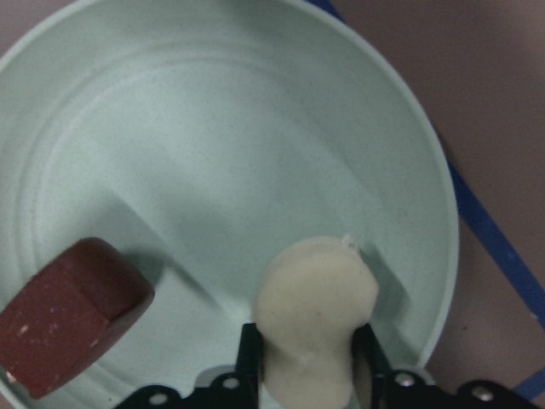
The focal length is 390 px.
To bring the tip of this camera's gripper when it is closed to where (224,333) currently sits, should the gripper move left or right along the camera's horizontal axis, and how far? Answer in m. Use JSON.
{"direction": "left", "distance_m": 0.036}

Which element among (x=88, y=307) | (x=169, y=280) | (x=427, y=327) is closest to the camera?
(x=88, y=307)

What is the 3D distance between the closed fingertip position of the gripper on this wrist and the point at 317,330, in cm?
2.3

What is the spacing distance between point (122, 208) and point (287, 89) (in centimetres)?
8.9

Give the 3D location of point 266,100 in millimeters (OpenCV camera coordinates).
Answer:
(-4, -44, 167)

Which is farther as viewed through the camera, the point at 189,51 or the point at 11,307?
the point at 189,51

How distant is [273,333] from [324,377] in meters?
0.025

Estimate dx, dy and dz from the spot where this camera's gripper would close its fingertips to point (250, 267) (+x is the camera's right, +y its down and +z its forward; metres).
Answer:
(-0.023, -0.030, 0.016)

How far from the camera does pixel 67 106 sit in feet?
0.542

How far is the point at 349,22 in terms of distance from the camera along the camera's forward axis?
0.165 m

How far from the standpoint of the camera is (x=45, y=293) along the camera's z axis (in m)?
0.138

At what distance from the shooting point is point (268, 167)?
0.171 metres

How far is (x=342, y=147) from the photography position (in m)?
0.167

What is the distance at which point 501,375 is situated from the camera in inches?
7.12

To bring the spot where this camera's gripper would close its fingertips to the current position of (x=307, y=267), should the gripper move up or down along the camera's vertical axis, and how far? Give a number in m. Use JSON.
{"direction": "up", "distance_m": 0.036}

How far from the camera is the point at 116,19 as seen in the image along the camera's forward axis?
0.150 metres

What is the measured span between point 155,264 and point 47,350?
0.053 meters

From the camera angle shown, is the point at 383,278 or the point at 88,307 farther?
the point at 383,278

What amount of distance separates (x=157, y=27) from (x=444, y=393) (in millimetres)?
161

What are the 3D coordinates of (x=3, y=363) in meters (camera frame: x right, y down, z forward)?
(-0.099, 0.058, 0.142)

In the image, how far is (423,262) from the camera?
161 mm

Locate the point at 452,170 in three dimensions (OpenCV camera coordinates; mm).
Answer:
(76, -14, 171)

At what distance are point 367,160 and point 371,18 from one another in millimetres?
59

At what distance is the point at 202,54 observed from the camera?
16.3cm

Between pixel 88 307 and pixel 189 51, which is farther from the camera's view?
pixel 189 51

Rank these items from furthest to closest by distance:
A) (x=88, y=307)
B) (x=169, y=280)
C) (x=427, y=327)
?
(x=169, y=280) → (x=427, y=327) → (x=88, y=307)

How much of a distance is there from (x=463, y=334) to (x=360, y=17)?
14.7 cm
